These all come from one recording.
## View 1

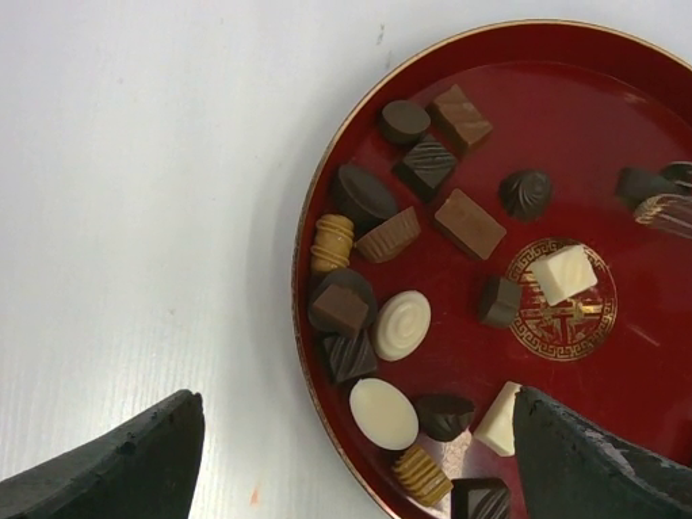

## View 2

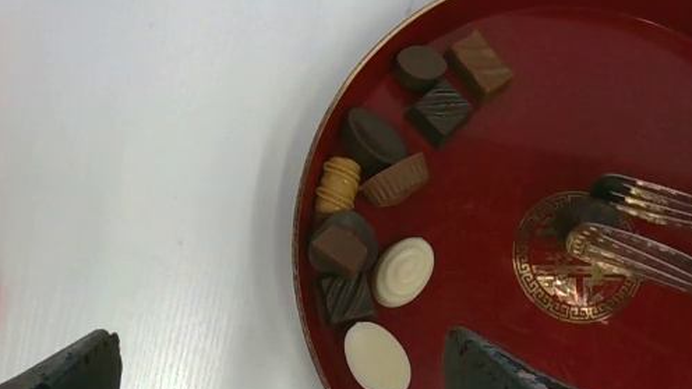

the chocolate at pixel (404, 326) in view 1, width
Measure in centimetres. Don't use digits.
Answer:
Three centimetres
